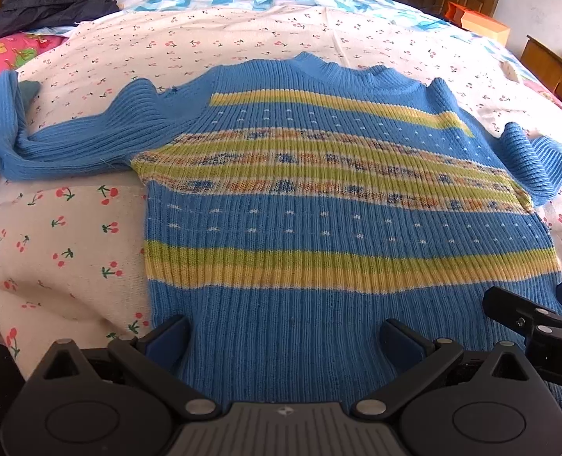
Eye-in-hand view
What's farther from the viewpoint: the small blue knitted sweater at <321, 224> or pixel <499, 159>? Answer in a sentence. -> That would be pixel <499, 159>.
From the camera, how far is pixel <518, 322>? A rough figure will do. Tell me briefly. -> Looks like 111 mm.
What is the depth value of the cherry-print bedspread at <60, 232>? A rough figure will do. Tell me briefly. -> 144 mm.
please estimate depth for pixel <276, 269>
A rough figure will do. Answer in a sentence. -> Its depth is about 151 mm.
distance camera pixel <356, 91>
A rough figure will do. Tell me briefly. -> 263 mm, roughly.
